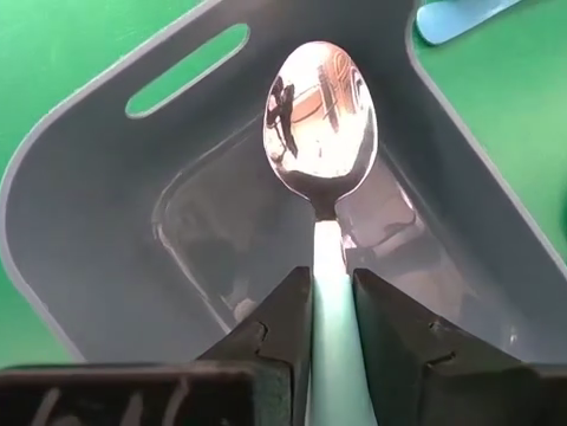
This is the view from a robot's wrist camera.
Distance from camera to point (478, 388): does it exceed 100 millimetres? No
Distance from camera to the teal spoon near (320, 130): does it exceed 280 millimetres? No
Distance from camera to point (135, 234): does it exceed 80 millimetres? Yes
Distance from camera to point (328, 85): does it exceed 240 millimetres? No
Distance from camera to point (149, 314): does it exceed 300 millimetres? No
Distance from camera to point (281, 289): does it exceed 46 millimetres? Yes
